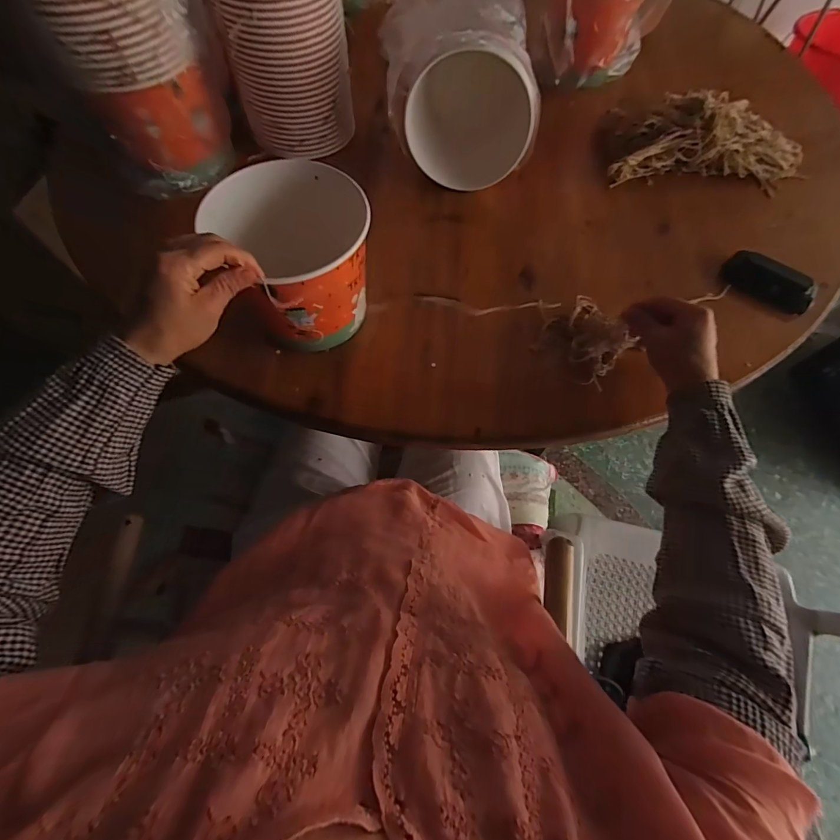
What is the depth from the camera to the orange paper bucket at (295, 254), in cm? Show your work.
Edges: (298, 158), (298, 349)
True span parallel to the image plane ~ 20.9 cm
Span in the image = 349 - 158 = 191 px
Focal length ~ 400 px
Distance from the camera = focal length * true span / span in the image = 400 * 20.9 / 191 = 43.8 cm
